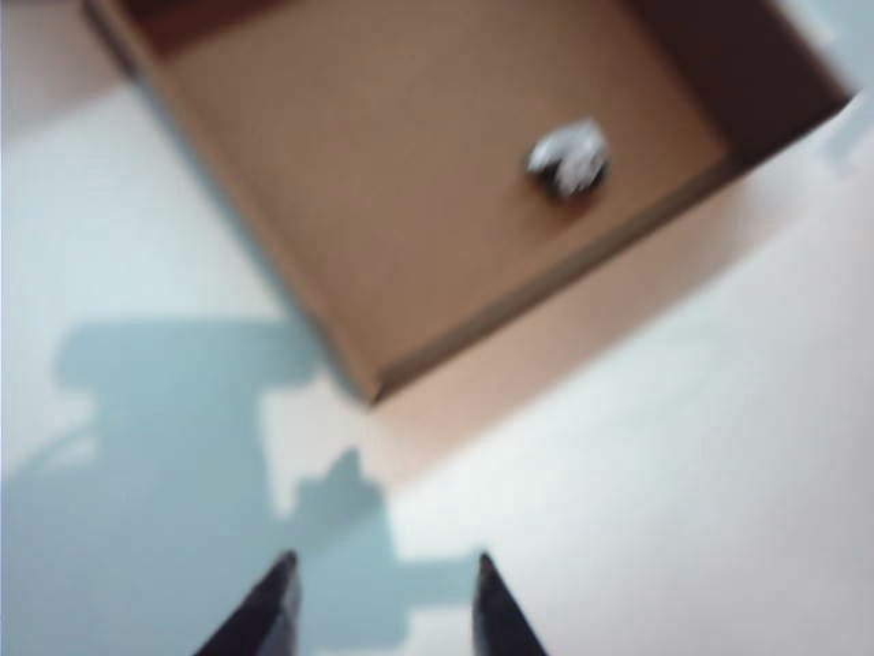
How much should the end effector move right or left, up or down, and forward or back to get to the box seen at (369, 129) in mm? Number only. Use signs: + is right and up and forward.
[-26, +27, +203]
